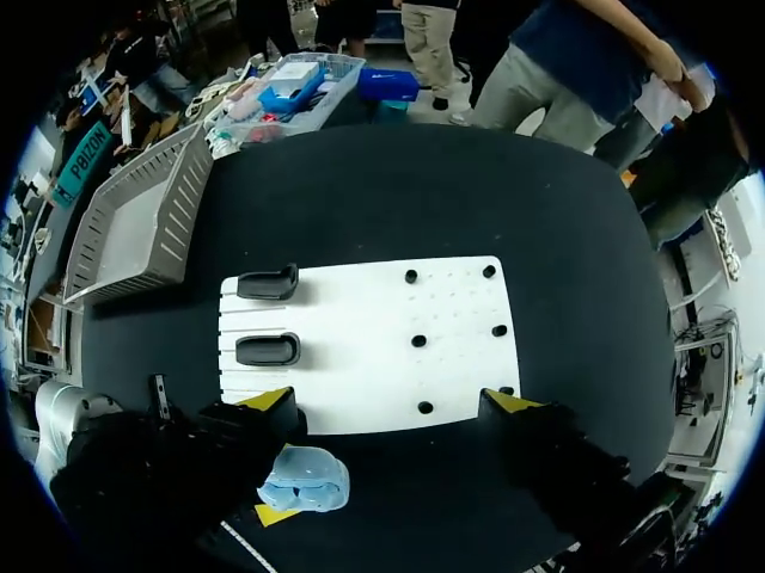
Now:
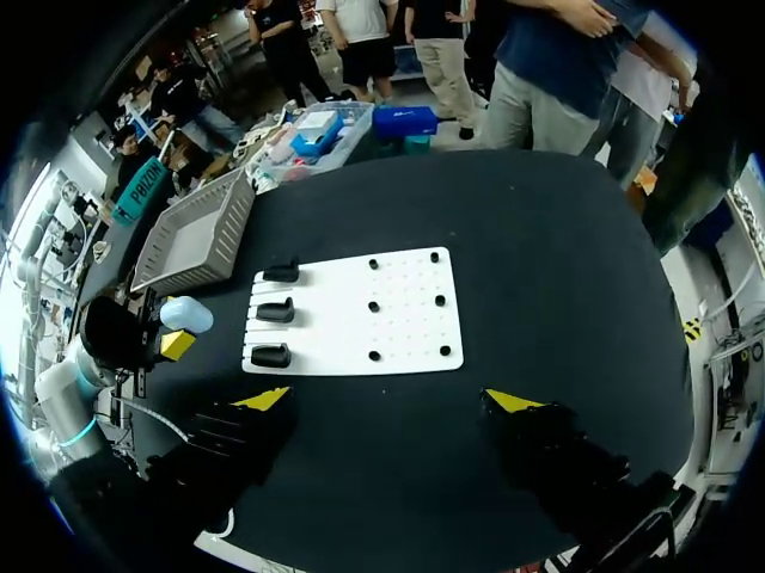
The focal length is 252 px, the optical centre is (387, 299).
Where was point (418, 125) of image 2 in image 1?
[399, 90]
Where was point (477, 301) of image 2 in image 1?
[530, 326]
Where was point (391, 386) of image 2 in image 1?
[444, 436]
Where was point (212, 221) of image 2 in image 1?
[156, 200]
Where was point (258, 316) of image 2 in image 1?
[242, 358]
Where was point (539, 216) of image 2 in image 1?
[576, 225]
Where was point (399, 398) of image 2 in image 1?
[453, 447]
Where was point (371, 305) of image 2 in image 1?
[416, 338]
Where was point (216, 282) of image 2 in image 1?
[164, 288]
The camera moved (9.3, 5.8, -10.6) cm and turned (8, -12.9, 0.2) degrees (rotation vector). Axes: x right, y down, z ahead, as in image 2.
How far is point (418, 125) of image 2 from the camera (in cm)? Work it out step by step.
In image 1: (399, 90)
Lens distortion: too large to triangulate
Depth ≈ 108.1 cm
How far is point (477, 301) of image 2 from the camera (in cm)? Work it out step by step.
In image 1: (530, 326)
Lens distortion: too large to triangulate
Depth ≈ 30.1 cm
